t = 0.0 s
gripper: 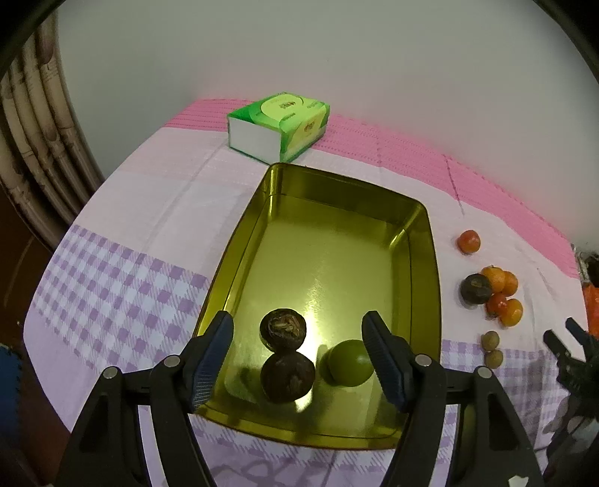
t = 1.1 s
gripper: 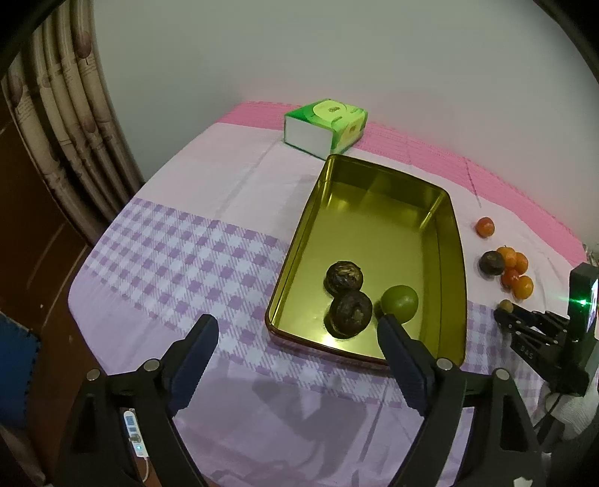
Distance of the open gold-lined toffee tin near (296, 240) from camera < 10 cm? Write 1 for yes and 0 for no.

0

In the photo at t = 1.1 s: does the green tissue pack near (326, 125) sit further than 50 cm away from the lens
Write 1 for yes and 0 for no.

0

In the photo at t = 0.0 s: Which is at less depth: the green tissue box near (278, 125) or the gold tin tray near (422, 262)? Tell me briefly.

the gold tin tray

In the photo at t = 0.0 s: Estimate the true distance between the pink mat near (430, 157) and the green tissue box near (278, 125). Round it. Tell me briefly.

About 32 cm, straight-line.

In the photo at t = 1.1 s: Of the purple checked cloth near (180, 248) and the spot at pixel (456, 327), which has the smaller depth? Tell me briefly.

The nearer one is the spot at pixel (456, 327).

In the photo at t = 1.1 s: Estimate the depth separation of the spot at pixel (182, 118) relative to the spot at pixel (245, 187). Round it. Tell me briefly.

29 cm, approximately.

